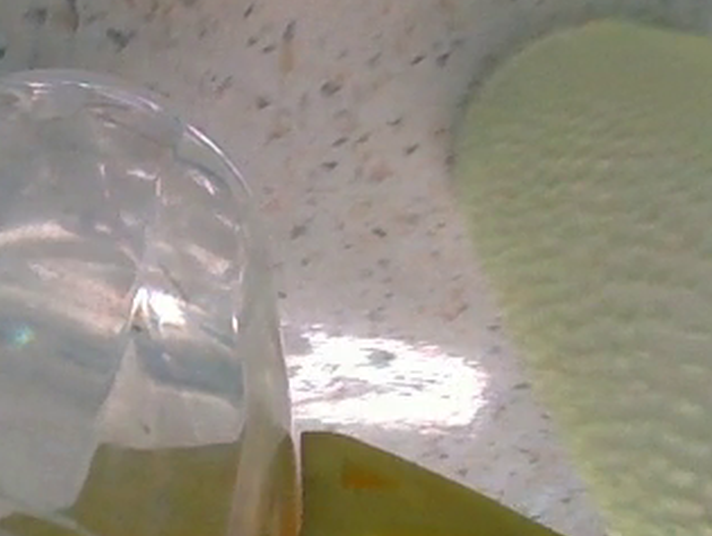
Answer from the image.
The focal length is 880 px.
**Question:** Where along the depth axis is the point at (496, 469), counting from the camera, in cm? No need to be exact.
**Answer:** Maybe 23 cm.

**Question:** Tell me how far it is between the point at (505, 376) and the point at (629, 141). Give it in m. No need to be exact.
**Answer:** They're about 0.10 m apart.

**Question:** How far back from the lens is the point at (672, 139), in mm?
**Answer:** Roughly 123 mm from the viewpoint.

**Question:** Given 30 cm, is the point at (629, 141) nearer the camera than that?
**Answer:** yep

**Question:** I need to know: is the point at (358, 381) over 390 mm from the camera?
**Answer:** nope

